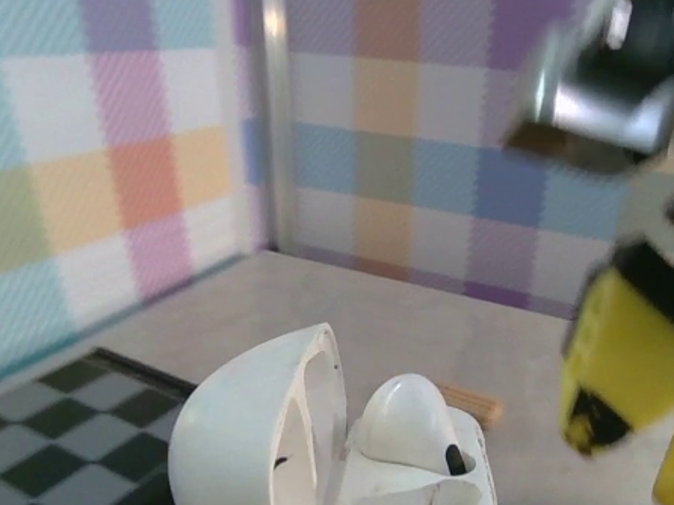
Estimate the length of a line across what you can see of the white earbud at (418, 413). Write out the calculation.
True size ≈ 1.3 cm
Endpoints: (408, 465), (426, 378)
Size in the image = √((426 - 408)² + (465 - 378)²) = 89 px
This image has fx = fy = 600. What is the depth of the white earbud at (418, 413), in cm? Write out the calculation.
Distance from the camera = focal length × true size / size in the image = 600 × 1.3 / 89 = 8.8 cm
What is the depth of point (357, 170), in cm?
80.6
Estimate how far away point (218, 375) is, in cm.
7.2
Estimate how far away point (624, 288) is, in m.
0.205
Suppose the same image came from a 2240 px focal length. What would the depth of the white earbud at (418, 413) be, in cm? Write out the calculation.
Distance from the camera = focal length × true size / size in the image = 2240 × 1.3 / 89 = 32.7 cm
